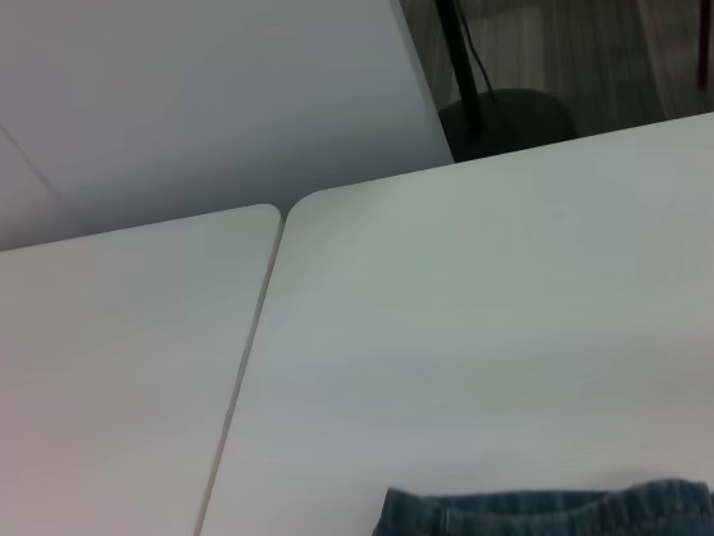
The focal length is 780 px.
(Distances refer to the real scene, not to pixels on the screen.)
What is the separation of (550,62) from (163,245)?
131.2 cm

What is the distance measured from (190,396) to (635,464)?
311mm

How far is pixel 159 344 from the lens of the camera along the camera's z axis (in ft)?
2.06

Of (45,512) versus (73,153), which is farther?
(73,153)

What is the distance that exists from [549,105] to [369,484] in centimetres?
124.0

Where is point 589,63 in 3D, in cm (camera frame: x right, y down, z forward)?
(50.8, -44.9, 173.0)

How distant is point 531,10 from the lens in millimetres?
1957

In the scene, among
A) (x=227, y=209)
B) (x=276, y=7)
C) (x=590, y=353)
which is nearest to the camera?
(x=590, y=353)

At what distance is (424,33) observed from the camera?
6.870 feet

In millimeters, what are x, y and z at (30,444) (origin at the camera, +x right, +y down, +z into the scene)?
(-253, 136, 606)

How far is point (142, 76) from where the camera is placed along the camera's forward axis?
67.1 cm

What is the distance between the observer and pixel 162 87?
67.9 centimetres

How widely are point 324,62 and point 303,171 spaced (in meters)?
0.12

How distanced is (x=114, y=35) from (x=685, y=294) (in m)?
0.48

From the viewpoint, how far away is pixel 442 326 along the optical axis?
0.54m

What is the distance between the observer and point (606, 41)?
1.76m

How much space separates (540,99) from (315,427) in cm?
122.7

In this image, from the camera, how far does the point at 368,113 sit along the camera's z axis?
683 millimetres

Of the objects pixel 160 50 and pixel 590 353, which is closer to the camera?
pixel 590 353

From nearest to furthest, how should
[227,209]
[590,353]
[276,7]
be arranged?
[590,353] < [276,7] < [227,209]

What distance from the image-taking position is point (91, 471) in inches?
22.22

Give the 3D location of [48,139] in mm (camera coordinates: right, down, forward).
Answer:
(-290, -121, 732)
